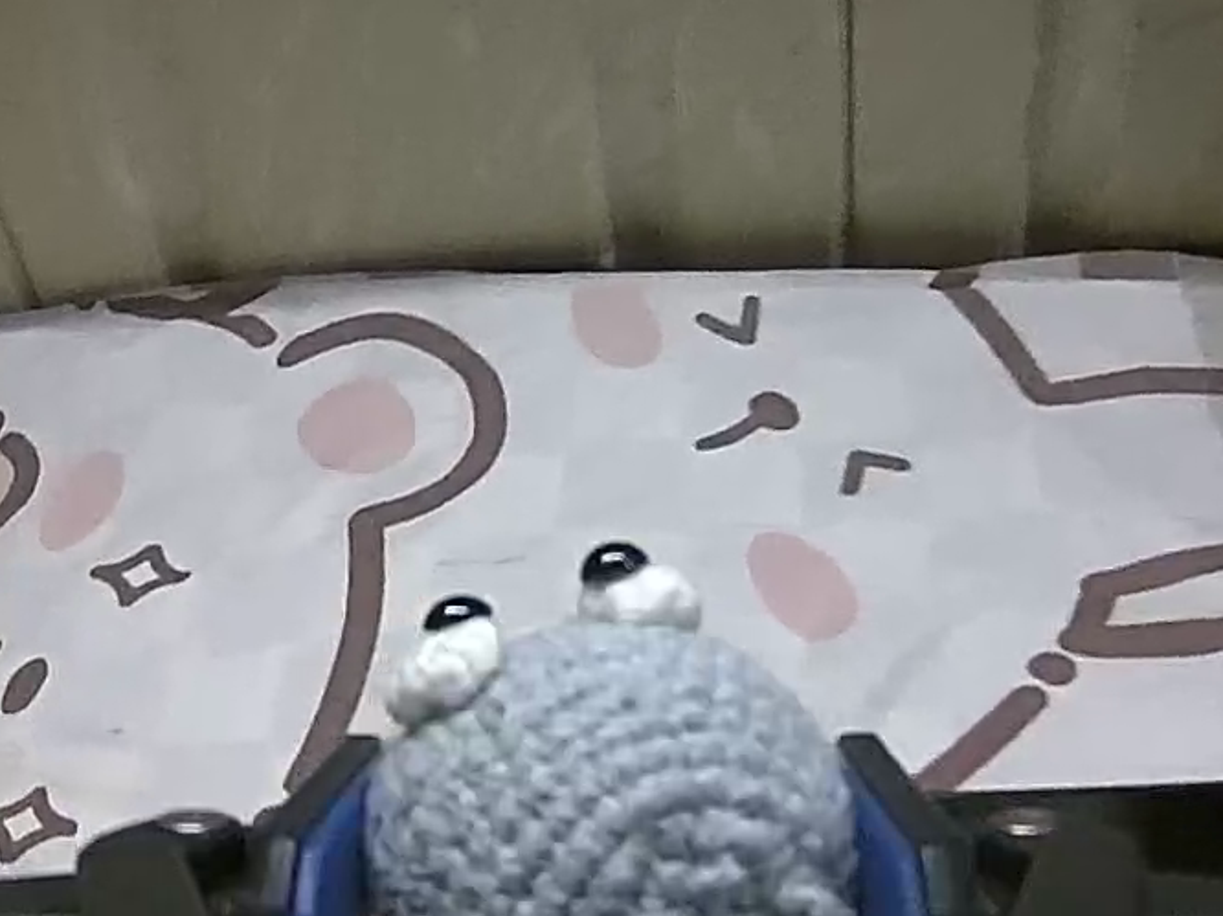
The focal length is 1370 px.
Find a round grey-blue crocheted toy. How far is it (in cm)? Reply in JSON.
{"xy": [616, 854], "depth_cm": 10.7}
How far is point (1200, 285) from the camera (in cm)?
49.4
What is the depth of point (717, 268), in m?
0.54
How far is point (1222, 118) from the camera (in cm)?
47.2
